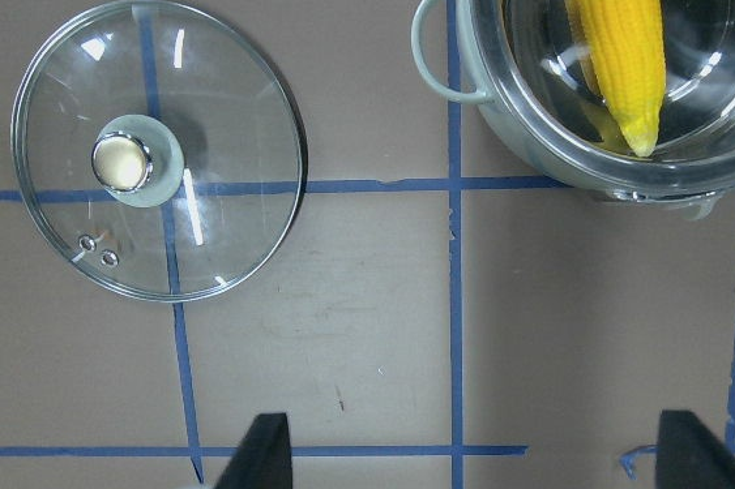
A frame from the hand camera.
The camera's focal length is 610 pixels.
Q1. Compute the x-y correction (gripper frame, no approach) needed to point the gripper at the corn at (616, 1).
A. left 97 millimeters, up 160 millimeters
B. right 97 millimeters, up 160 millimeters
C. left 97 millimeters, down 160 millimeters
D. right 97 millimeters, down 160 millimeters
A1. B

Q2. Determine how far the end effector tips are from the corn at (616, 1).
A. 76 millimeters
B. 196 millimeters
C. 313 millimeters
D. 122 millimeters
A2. C

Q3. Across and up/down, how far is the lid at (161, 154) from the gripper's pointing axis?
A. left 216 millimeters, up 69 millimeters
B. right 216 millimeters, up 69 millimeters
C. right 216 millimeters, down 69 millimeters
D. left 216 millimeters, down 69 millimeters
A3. A

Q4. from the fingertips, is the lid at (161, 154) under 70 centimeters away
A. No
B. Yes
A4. B

